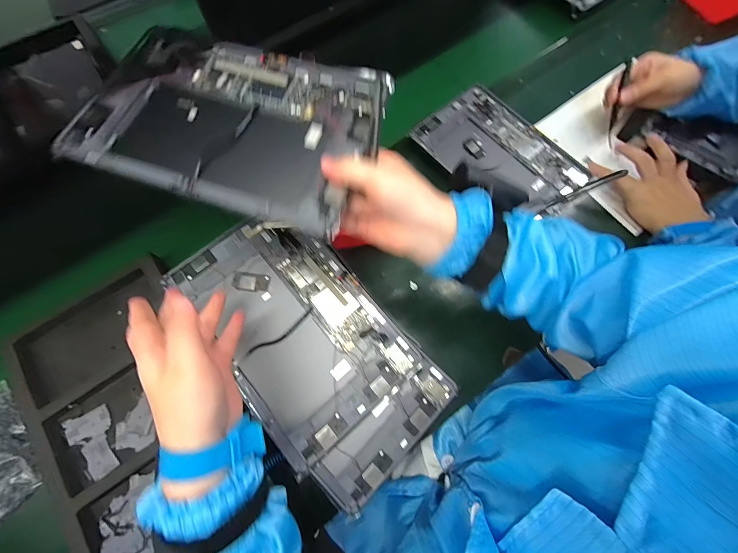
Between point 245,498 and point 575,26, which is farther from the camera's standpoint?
point 575,26

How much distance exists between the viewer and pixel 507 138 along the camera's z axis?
0.521 metres

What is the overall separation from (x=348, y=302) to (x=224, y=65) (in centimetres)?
26.6

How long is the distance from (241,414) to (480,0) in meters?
0.857

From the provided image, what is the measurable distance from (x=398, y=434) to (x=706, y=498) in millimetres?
236

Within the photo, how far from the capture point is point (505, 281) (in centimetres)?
27.5

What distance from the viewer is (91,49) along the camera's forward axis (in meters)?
0.614

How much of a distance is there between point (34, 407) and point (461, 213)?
21.95 inches

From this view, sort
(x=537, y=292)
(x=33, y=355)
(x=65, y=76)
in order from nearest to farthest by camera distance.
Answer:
(x=537, y=292) → (x=33, y=355) → (x=65, y=76)

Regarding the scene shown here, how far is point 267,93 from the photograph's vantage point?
29.8cm

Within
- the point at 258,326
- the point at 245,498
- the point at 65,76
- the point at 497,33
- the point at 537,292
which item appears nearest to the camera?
the point at 245,498

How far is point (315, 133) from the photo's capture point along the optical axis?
0.287m

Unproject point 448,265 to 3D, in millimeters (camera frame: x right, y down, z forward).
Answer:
(68, -10, 272)

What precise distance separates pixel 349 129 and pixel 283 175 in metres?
0.074

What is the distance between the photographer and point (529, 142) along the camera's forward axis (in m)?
0.518

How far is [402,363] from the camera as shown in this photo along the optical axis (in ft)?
1.111

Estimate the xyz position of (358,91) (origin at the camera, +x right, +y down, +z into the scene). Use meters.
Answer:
(-0.010, -0.175, 0.300)

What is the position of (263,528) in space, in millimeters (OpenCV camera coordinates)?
(-77, 184, 232)

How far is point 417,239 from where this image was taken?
0.265 meters

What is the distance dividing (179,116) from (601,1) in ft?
2.620

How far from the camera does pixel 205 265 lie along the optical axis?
36.2 centimetres

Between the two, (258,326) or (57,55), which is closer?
(258,326)

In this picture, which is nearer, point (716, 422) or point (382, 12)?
point (716, 422)
